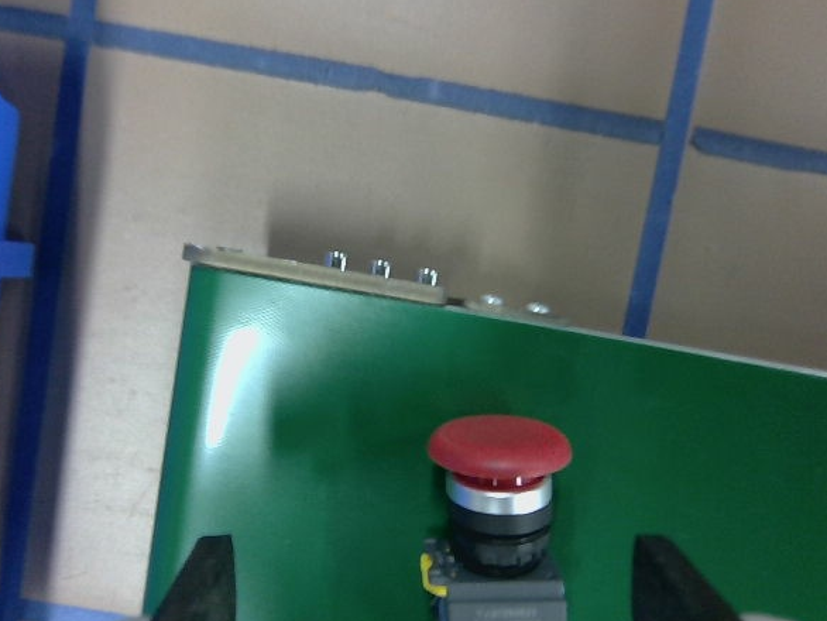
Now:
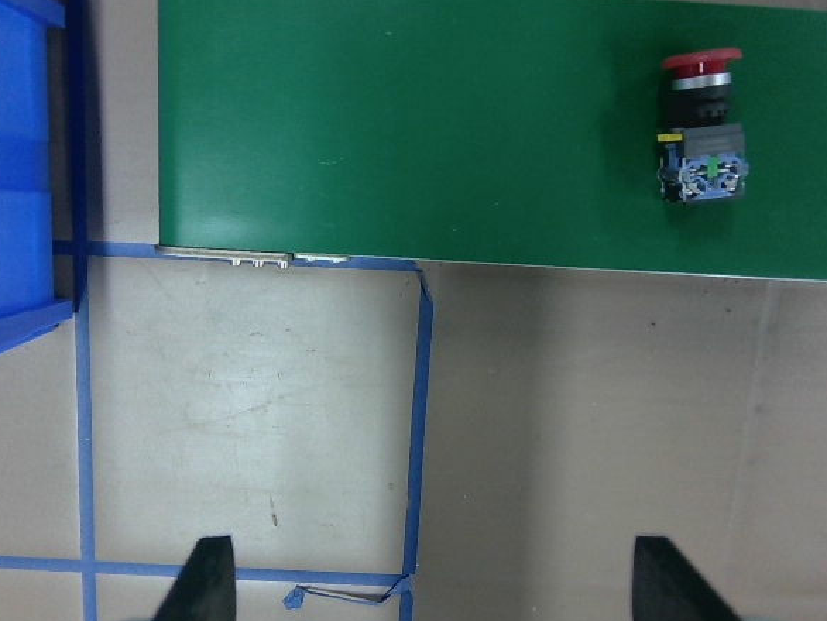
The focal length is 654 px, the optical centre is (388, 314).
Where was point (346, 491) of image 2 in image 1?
out of view
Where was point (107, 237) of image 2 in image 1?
[54, 595]
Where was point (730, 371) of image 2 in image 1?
out of view
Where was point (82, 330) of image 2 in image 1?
out of view
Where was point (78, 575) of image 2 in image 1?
out of view
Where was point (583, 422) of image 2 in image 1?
out of view
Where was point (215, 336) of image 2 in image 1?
out of view
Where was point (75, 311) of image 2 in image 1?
out of view
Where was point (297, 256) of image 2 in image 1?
out of view
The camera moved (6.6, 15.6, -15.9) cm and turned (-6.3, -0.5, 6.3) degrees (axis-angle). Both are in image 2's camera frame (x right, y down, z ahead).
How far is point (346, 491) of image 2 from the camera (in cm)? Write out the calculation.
Same point in image 1: out of view, so can't triangulate
Depth ≈ 48.3 cm
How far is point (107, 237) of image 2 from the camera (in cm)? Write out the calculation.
Same point in image 1: (54, 595)
Lens distortion: small
Corrected for the turn = (54, 595) rotated by (6.3, 0.5, -6.3) degrees = (102, 545)
Shift in y = 545 - 237 = 308 px
Pixels from centre = 545 - 314 = 231 px
Depth = (focal length * move down - pixels from centre * move ahead) / shift = (654 * 15.6 - 231 * (-15.9)) / 308 = (10202.4 - (-3672.9)) / 308 = 13875.3 / 308 = 45.0 cm
